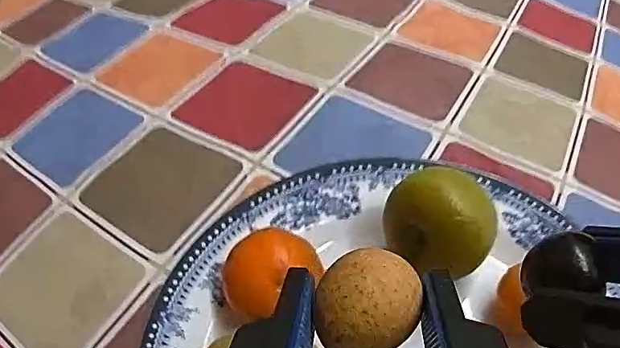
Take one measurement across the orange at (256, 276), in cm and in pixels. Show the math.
Physical span ≈ 3.8 cm
Opposite edges: (226, 298), (307, 241)
Span in pixels = √((307 − 226)² + (298 − 241)²) = 99 px
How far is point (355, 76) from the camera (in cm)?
31.6
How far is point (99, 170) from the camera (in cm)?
24.3
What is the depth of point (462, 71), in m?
0.330
